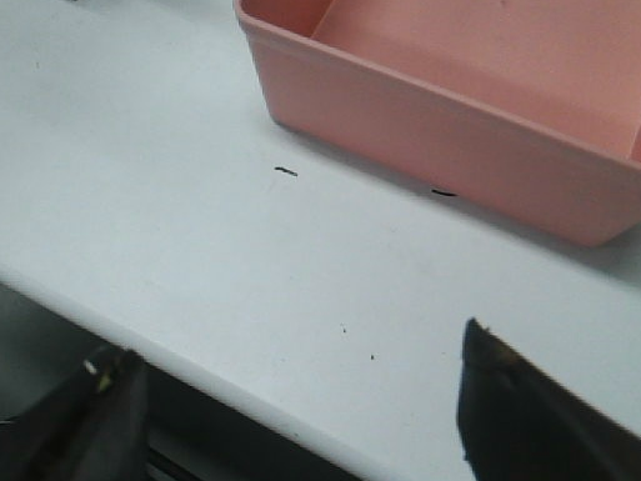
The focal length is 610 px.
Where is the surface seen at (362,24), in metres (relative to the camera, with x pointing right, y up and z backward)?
(0.029, 0.150, -0.426)

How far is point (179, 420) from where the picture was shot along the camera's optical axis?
1.074 m

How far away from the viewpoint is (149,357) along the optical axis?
340mm

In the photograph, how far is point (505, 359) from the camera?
0.102 meters

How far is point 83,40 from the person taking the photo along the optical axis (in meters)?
0.421

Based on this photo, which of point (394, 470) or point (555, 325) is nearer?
point (394, 470)

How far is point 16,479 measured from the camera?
71 mm

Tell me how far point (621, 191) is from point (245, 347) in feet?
0.671

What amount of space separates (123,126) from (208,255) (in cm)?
10.9

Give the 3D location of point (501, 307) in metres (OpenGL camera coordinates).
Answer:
(0.101, -0.038, -0.354)

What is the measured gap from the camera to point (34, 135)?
0.391 meters

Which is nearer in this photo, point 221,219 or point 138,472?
point 138,472

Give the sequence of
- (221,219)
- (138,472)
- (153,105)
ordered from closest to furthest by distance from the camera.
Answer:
(138,472)
(221,219)
(153,105)

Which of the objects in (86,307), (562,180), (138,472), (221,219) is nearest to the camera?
(138,472)

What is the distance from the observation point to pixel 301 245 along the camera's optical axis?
14.42 inches

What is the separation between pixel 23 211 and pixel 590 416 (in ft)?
1.185

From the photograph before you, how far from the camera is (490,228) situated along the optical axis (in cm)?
37.2

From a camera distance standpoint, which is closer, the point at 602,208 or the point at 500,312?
the point at 602,208

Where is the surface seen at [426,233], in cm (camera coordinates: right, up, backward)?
(6.3, 0.5, -37.0)

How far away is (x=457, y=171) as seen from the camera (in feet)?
1.143

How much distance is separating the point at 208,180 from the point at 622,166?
22.7 cm

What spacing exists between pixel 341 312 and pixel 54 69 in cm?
25.8

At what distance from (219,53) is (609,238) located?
270 mm
